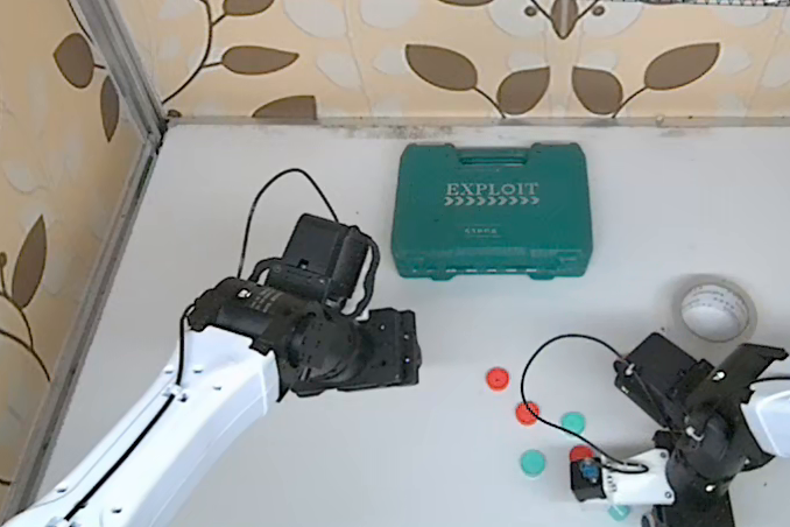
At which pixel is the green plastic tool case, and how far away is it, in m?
(527, 212), 1.075 m
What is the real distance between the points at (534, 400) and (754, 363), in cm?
34.2
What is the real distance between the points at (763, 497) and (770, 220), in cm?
35.9
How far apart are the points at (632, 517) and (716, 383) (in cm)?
27.2
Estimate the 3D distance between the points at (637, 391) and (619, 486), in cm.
10.6
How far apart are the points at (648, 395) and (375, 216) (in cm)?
48.1
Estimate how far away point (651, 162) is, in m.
1.18
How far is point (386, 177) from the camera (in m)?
1.12
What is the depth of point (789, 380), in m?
0.62
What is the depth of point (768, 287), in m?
1.02
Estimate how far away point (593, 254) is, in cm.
107.1
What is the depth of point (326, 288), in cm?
64.0
